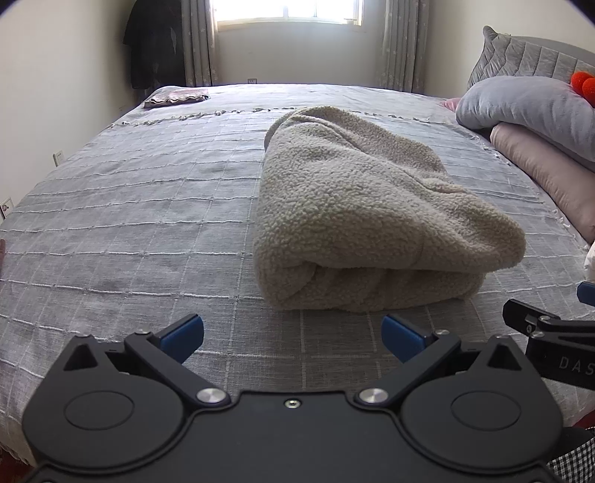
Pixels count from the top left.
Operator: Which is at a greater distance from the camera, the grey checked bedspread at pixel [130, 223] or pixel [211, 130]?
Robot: It's pixel [211, 130].
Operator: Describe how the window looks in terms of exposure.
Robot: bright and overexposed
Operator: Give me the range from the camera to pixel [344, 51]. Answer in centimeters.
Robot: Depth: 200.0 centimeters.
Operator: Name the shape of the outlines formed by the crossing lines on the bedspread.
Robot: roughly square or rectangular
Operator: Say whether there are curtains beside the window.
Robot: yes
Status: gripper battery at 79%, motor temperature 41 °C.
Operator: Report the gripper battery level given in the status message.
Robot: 79%
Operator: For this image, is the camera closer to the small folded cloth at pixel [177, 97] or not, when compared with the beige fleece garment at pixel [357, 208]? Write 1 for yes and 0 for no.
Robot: 0
